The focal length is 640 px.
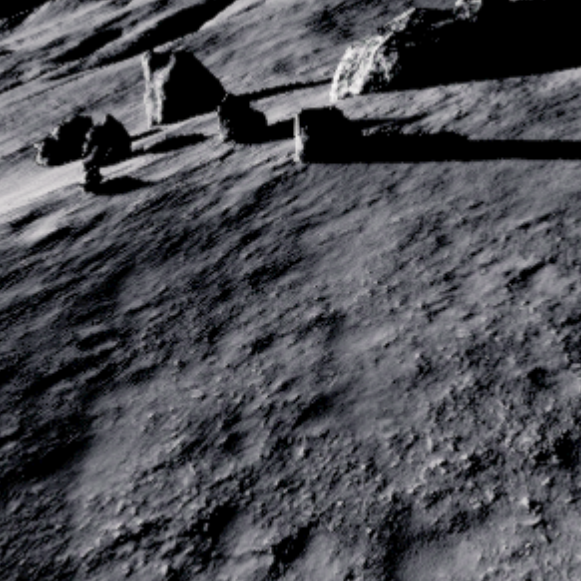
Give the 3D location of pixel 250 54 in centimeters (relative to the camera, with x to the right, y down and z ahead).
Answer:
(-404, -2154, 6095)

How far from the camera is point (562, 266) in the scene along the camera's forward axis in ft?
35.5

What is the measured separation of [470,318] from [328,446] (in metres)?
3.22

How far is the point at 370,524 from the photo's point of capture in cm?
726

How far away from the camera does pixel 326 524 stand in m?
7.36

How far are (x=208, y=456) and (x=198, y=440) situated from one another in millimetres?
391

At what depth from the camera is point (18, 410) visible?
10.3m

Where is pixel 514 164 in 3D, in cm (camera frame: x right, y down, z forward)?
(456, -257, 1438)

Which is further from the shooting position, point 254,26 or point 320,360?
point 254,26

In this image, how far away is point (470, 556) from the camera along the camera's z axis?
6711 millimetres

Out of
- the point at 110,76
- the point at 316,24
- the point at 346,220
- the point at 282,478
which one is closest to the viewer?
the point at 282,478

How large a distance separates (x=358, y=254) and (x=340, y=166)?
4.73 meters

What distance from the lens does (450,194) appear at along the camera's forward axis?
45.4ft

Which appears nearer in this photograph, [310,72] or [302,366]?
[302,366]

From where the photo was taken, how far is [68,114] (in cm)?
6291

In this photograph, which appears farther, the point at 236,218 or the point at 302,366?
the point at 236,218

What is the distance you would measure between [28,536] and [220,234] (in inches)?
329

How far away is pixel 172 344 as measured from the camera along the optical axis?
11248mm

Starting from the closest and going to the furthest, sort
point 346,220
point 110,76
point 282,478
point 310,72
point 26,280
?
point 282,478 < point 346,220 < point 26,280 < point 310,72 < point 110,76

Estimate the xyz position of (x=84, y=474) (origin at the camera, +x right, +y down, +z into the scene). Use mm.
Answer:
(-3004, 2678, 8817)

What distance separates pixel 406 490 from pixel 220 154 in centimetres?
1512

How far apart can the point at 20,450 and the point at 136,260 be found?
6.10 metres

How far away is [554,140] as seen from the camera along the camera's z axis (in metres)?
15.0
